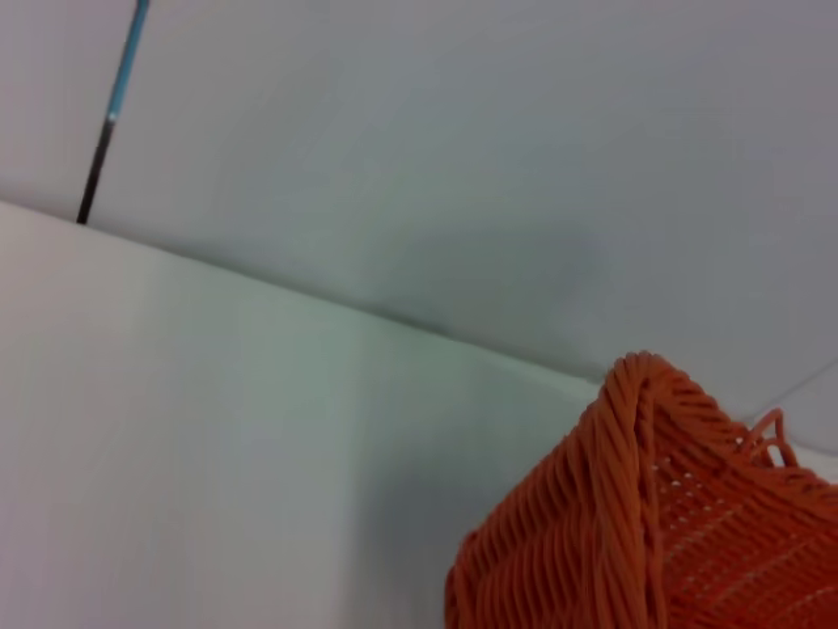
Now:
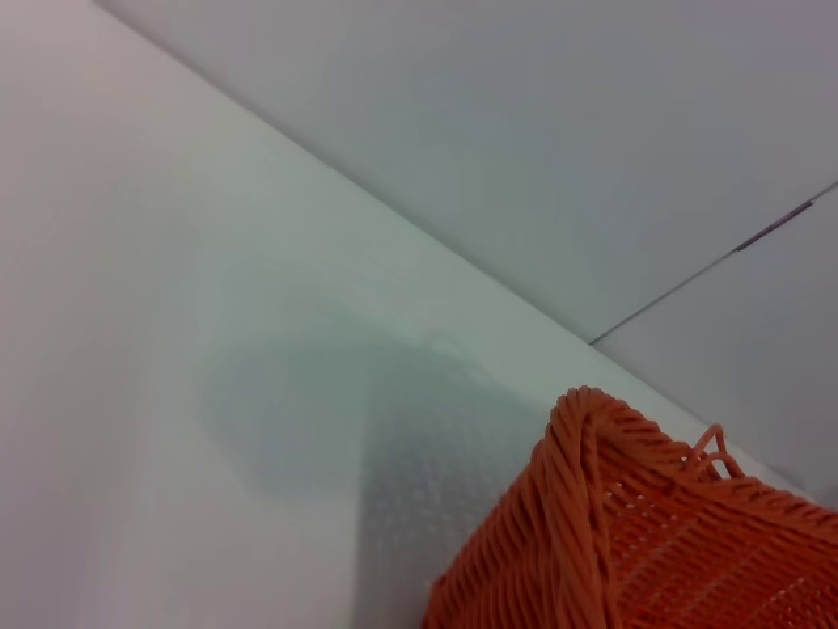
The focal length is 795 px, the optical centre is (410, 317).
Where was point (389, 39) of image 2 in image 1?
[503, 241]
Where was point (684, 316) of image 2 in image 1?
[829, 396]
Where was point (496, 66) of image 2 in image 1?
[607, 243]
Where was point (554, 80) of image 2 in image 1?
[665, 245]
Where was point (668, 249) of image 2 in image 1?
[804, 351]
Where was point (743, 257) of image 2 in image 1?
out of view
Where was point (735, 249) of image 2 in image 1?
out of view
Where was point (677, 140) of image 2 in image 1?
[798, 271]
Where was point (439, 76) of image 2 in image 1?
[553, 258]
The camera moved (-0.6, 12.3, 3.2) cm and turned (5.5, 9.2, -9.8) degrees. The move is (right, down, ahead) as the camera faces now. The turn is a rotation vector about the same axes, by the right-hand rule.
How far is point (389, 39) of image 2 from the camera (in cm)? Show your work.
Match in image 1: (503, 241)
Lens distortion: small
Without the rotation = (503, 241) rotated by (-5.5, -9.2, 9.8) degrees = (380, 323)
Shift in y = 323 − 39 = 284 px
Pixels from centre = 323 − 317 = 6 px
Depth = (focal length × move down − pixels from centre × move ahead) / shift = (795 × 12.3 − 6 × 3.2) / 284 = (9778.5 − 19.2) / 284 = 9759.3 / 284 = 34.4 cm
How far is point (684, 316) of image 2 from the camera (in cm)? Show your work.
Match in image 1: (829, 396)
Lens distortion: small
Without the rotation = (829, 396) rotated by (-5.5, -9.2, 9.8) degrees = (659, 523)
Shift in y = 523 − 316 = 207 px
Pixels from centre = 523 − 317 = 206 px
Depth = (focal length × move down − pixels from centre × move ahead) / shift = (795 × 12.3 − 206 × 3.2) / 207 = (9778.5 − 659.2) / 207 = 9119.3 / 207 = 44.1 cm
